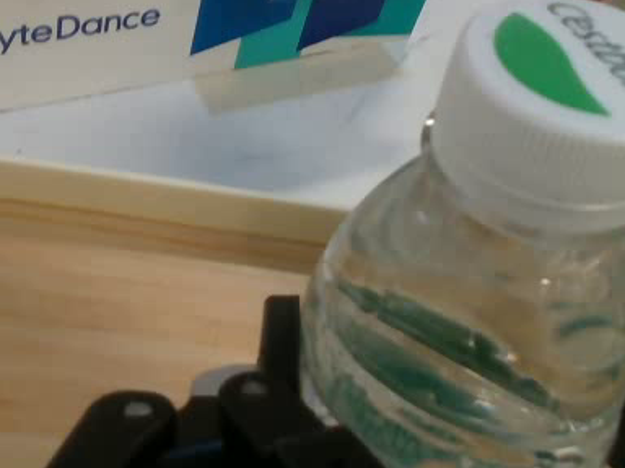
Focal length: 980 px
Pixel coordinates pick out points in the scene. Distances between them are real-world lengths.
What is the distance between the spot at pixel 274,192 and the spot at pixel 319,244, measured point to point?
Approx. 1.3 inches.

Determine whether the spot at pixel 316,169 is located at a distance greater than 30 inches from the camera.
No.

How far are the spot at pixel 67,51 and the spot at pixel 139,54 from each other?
Approx. 1.3 inches.

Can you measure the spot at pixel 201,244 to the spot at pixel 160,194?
Approx. 1.0 inches.

